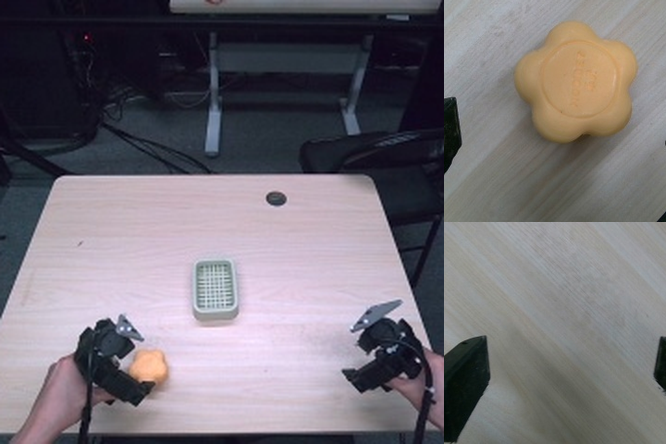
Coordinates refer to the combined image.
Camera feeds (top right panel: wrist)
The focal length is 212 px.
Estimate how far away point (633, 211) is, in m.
0.133
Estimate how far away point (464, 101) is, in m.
0.134
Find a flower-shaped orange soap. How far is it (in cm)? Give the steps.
Location: (575, 89)
Edge pixels: (517, 90), (636, 70)
Size in the image = √((636 − 517)² + (90 − 70)²) = 121 px
True size ≈ 6.1 cm
Distance from the camera = focal length × true size / size in the image = 212 × 6.1 / 121 = 10.7 cm
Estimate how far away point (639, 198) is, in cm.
13.3
